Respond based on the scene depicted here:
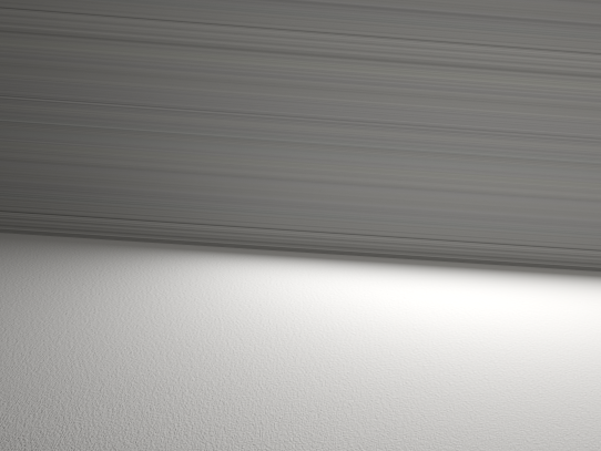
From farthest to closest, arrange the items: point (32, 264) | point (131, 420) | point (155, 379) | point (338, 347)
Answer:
point (32, 264), point (338, 347), point (155, 379), point (131, 420)

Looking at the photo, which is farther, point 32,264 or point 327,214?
point 327,214

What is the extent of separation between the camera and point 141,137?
421cm

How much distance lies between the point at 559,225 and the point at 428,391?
1.66 meters

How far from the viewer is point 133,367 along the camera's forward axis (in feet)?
9.72

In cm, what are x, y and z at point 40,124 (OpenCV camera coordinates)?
(-111, -43, 419)

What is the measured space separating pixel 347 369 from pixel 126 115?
1692mm

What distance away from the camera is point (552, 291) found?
13.2 feet

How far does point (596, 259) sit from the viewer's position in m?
4.36

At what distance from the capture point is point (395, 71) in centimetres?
415

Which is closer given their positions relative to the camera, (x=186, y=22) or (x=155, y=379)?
(x=155, y=379)

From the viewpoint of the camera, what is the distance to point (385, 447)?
8.43 feet

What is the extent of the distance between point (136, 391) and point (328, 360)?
0.63 m

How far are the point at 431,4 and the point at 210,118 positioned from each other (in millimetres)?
1064

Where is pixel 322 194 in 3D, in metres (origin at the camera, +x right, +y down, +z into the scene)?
(0.09, -0.14, 4.27)

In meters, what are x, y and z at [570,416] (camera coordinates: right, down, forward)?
(0.76, 0.53, 2.83)

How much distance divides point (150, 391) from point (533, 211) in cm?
214

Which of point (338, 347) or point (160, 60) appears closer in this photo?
point (338, 347)

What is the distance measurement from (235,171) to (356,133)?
1.79ft

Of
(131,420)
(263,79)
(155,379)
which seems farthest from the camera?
(263,79)

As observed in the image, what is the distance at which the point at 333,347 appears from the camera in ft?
10.6

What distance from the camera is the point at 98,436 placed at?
2526 millimetres

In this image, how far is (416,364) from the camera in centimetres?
314
